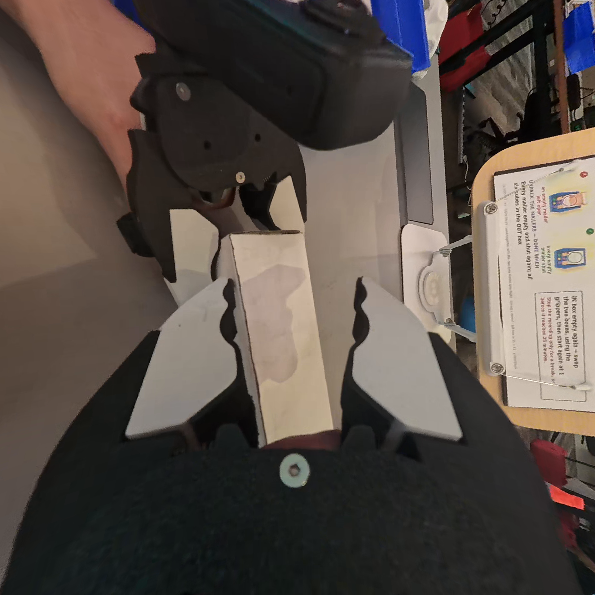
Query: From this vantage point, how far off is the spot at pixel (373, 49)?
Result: 6.3 cm
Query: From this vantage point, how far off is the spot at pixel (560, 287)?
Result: 28.3 cm
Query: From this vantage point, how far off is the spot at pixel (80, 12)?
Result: 12.0 cm
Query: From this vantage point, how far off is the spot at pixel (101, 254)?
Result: 18.6 cm
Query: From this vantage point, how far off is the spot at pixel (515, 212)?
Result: 29.7 cm
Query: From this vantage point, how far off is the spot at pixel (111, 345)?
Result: 18.8 cm
